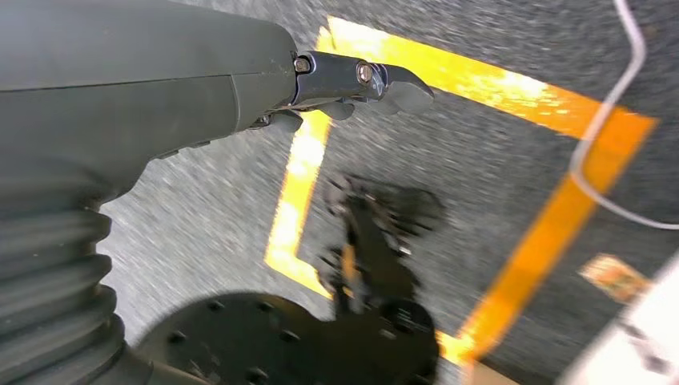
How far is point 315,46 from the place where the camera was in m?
0.57

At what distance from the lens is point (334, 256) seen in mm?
685
